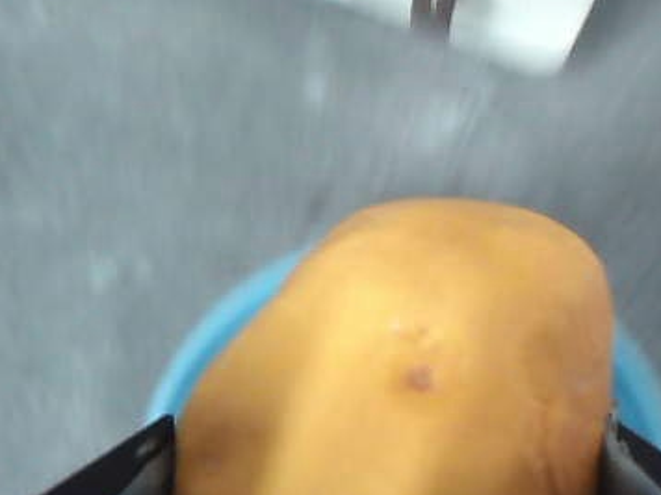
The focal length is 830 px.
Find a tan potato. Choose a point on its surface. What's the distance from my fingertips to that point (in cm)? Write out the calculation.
Where the fingertips would meet: at (383, 438), depth ≈ 13.4 cm
Tan potato: at (392, 438), depth ≈ 9.7 cm
Ahead = object depth − fingertip depth = 9.7 − 13.4 = -3.7 cm
Right of the fingertips ≈ 0.1 cm
Down from the fingertips ≈ -0.7 cm
Total distance = √(ahead² + right² + down²) = √((-3.7)² + 0.1² + (-0.7)²) = 3.8 cm
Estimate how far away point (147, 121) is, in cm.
26.4
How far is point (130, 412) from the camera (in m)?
0.24
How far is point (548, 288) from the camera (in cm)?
11.4
